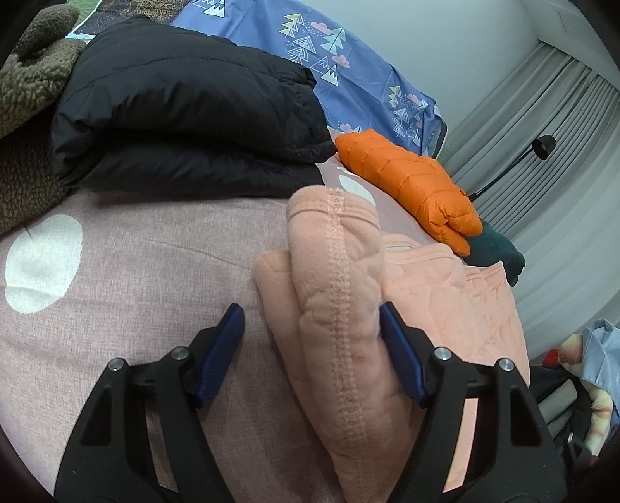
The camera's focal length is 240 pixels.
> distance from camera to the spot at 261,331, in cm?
11.2 centimetres or so.
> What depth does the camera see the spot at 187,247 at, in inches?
The depth is 4.7 inches.
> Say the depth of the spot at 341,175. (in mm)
It's about 328 millimetres away.
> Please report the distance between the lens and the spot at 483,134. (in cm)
Its depth is about 123.0 centimetres.
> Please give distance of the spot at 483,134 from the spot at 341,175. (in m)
Straight line: 1.660 metres.
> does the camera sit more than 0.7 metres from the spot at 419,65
yes
